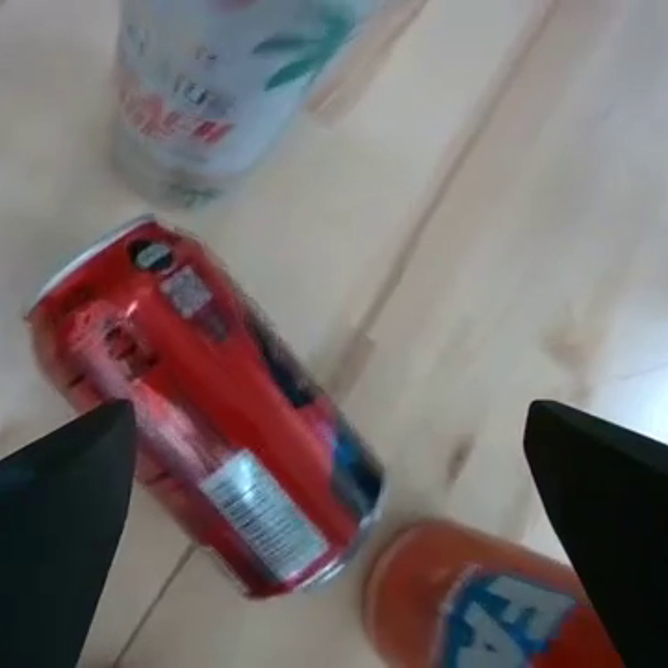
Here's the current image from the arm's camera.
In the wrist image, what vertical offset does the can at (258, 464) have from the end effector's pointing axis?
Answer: down 3.3 cm
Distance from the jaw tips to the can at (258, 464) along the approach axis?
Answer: about 4.0 cm
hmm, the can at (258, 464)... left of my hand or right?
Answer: left
